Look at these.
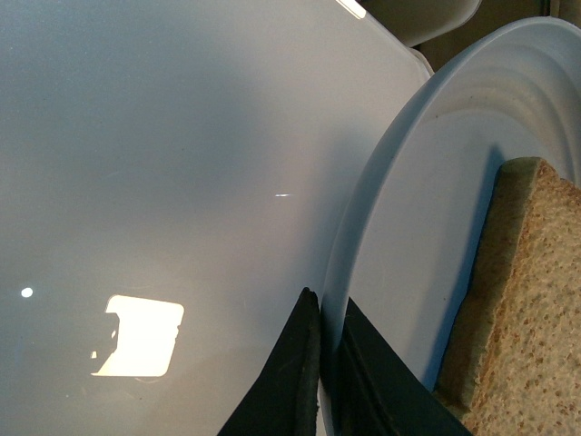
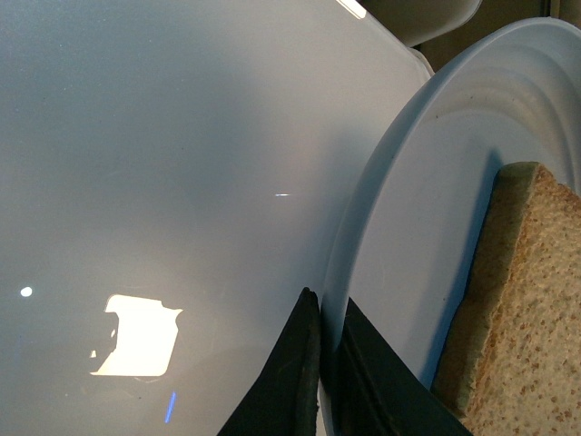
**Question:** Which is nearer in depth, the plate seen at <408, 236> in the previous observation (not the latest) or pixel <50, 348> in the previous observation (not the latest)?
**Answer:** the plate seen at <408, 236> in the previous observation (not the latest)

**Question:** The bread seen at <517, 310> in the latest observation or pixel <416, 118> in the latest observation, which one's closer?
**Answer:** pixel <416, 118> in the latest observation

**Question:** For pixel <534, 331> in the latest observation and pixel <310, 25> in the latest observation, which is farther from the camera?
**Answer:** pixel <310, 25> in the latest observation

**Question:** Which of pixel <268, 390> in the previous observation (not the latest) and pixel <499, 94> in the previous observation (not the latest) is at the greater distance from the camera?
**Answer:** pixel <499, 94> in the previous observation (not the latest)

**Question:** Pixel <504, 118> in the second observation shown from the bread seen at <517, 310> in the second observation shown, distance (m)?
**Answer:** 0.078 m

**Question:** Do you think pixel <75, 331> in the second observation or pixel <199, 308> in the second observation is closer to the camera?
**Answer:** pixel <75, 331> in the second observation

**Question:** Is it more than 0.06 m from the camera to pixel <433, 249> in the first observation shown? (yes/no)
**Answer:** yes

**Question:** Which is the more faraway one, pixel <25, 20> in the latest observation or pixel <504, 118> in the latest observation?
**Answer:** pixel <25, 20> in the latest observation

